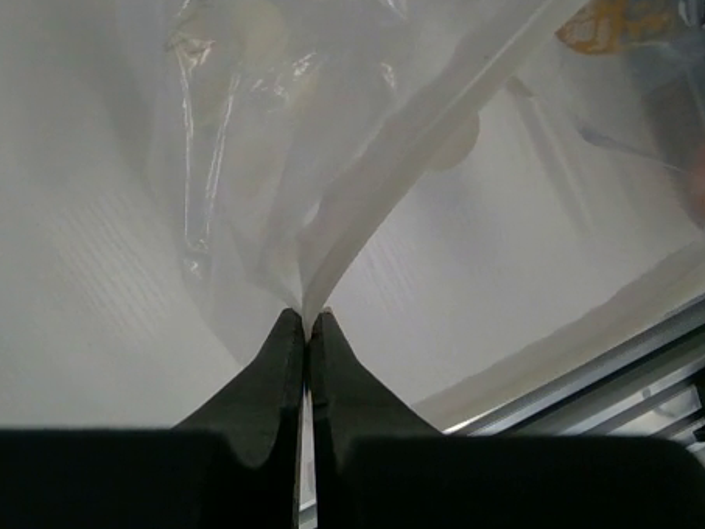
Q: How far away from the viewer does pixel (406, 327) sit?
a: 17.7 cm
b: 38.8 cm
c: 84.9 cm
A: b
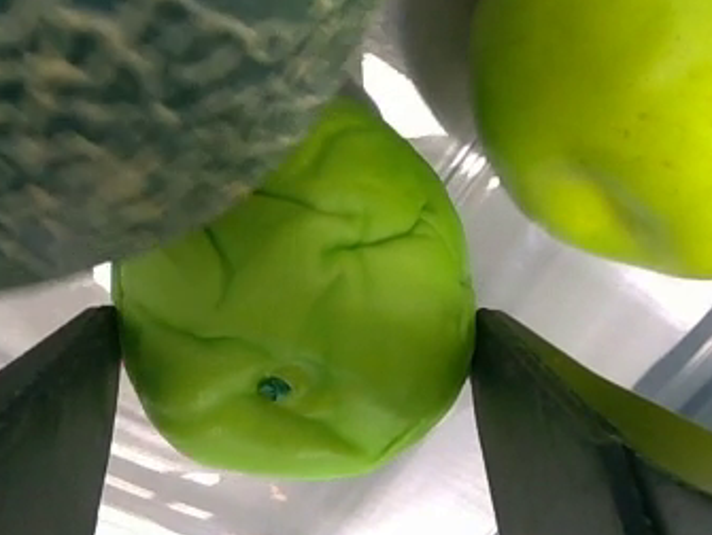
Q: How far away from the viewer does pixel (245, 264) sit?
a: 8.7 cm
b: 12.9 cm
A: b
